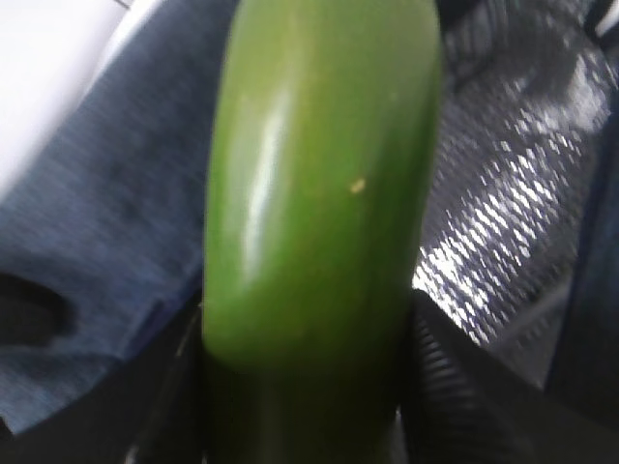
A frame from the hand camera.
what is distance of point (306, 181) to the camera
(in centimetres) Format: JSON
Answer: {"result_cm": 7.7}
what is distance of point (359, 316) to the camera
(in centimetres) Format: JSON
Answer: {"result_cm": 8.6}
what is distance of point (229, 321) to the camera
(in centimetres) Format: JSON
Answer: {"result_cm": 8.6}
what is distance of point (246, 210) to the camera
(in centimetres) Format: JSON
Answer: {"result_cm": 8.0}
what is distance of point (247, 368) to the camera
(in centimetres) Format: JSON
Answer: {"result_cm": 8.7}
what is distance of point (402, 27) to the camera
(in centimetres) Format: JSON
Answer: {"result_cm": 8.0}
